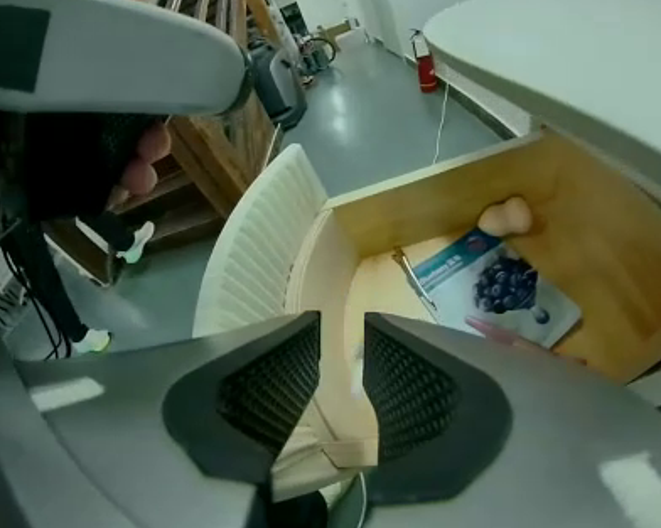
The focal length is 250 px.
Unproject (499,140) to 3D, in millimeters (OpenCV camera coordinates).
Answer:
(826, -555, 977)

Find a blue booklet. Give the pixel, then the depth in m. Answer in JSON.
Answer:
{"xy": [499, 285], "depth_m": 0.238}

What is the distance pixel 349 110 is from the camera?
71.11 inches

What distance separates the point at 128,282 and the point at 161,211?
679mm

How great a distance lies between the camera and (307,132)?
1.870 metres

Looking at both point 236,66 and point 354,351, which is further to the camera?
point 354,351

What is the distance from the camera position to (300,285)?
0.233 meters

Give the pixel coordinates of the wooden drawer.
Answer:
(604, 257)

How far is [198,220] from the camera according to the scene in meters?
1.438

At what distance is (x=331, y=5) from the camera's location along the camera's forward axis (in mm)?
2973

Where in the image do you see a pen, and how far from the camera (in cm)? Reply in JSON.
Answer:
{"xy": [413, 270], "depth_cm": 29.4}

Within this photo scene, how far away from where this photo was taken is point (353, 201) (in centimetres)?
26.2

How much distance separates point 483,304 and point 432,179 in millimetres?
139

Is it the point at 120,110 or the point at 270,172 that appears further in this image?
the point at 270,172

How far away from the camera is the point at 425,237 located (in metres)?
0.301

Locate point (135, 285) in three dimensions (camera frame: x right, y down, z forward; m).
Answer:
(-1.420, 0.230, 1.694)

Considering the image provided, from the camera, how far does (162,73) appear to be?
0.161 feet

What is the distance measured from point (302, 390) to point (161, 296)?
1.744 meters

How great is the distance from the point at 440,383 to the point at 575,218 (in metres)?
0.298

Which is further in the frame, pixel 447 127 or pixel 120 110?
pixel 447 127
